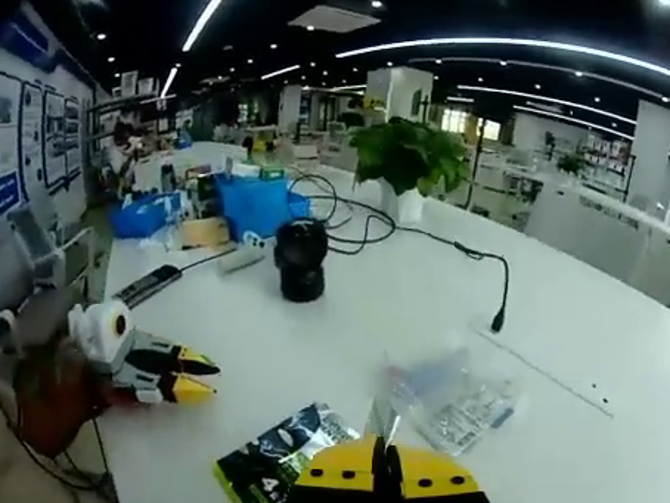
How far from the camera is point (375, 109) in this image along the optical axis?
4.988m

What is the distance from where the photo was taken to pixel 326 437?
29.6cm

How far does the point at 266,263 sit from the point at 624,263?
1055 millimetres

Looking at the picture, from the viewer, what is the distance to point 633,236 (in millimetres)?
650

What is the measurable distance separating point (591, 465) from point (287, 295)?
54.0 centimetres

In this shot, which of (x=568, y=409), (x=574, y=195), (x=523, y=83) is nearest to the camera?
(x=568, y=409)

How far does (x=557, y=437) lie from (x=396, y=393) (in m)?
0.221

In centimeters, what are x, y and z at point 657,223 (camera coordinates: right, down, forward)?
(282.9, -39.2, 167.4)

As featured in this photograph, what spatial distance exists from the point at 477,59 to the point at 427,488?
6.028 meters

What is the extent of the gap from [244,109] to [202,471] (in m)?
7.261

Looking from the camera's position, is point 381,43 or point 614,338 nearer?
point 614,338

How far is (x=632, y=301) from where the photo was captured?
21.14 inches

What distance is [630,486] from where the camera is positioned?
0.158 m

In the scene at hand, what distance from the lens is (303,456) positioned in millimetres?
274

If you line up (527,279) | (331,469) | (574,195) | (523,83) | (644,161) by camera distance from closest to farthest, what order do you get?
(331,469) < (527,279) < (574,195) < (644,161) < (523,83)

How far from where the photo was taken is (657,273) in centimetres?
151.8

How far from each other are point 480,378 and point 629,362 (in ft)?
1.114

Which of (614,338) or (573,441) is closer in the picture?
(573,441)

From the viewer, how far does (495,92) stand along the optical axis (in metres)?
5.049

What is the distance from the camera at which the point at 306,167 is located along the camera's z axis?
144.5 centimetres

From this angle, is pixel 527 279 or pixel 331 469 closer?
pixel 331 469

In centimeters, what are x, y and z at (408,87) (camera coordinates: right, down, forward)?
(113.6, -294.9, 491.2)

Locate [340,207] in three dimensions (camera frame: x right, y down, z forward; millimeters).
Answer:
(15, -150, 1055)
